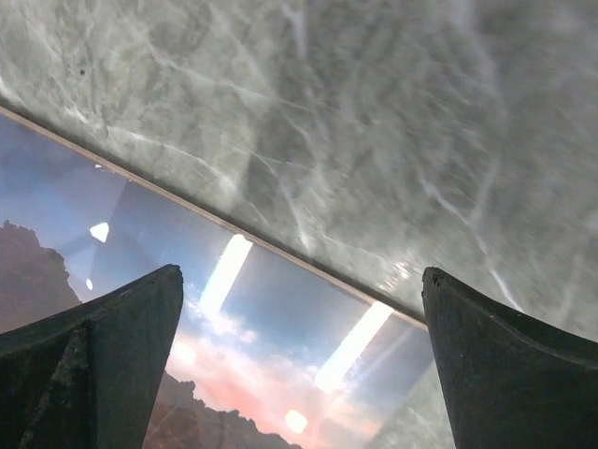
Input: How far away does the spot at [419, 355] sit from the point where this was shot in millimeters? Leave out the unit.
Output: 184
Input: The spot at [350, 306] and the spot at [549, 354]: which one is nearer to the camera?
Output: spot at [549, 354]
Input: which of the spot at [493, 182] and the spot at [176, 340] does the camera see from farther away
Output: spot at [176, 340]
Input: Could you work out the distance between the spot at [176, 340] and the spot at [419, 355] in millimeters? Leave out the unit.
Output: 120
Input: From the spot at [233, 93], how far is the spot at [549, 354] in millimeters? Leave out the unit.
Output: 136
